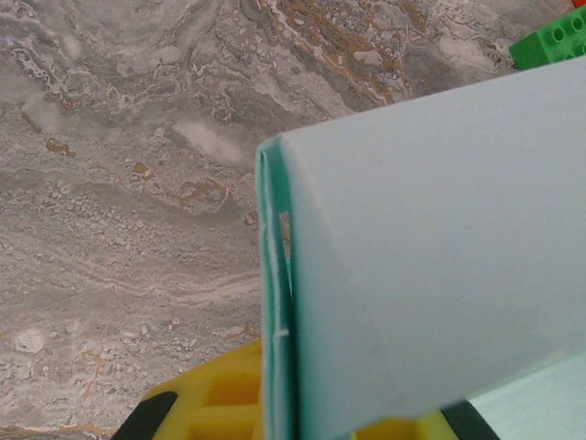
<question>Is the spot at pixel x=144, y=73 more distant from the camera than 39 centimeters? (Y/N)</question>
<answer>N</answer>
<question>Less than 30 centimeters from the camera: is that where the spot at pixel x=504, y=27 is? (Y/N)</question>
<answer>Y</answer>
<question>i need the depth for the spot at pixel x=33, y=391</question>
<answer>14.9 centimeters</answer>
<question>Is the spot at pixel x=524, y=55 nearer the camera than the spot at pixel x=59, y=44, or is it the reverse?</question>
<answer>the spot at pixel x=59, y=44</answer>
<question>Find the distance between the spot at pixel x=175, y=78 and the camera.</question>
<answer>16.7 centimeters</answer>
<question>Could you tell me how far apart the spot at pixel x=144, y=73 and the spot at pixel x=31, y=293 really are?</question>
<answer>10.8 centimeters</answer>
